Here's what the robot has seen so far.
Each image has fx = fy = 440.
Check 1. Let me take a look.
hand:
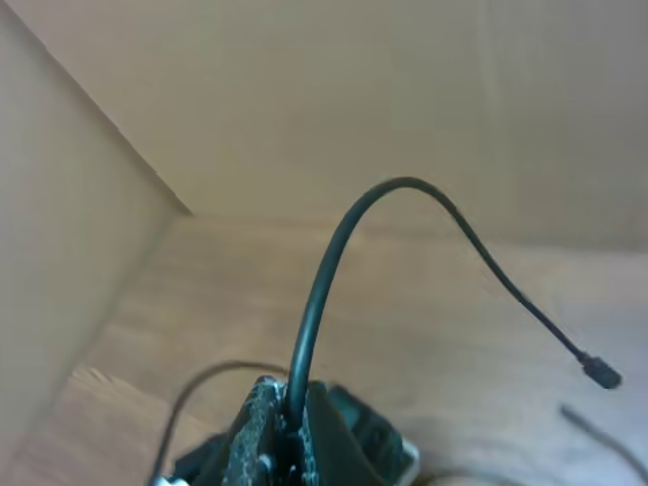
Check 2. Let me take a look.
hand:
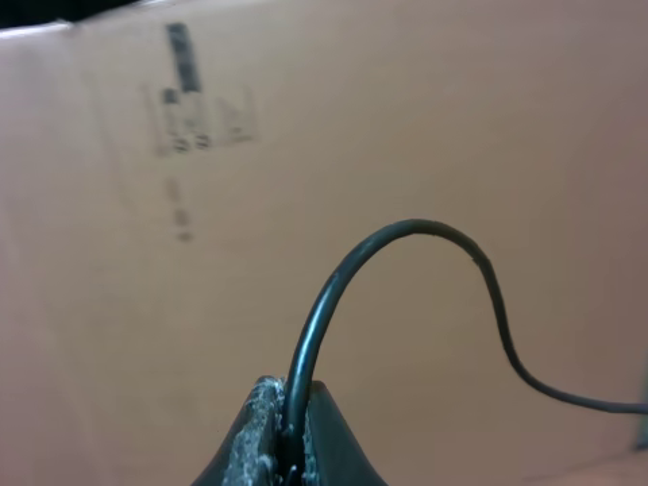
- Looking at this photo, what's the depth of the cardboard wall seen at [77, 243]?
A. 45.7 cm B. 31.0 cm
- A.
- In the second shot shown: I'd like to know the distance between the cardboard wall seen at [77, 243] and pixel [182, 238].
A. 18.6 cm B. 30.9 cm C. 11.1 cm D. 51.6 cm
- C.
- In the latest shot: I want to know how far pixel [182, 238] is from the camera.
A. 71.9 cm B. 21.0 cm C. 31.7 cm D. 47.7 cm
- D.
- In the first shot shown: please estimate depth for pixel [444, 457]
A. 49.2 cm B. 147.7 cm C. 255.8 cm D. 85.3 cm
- A.
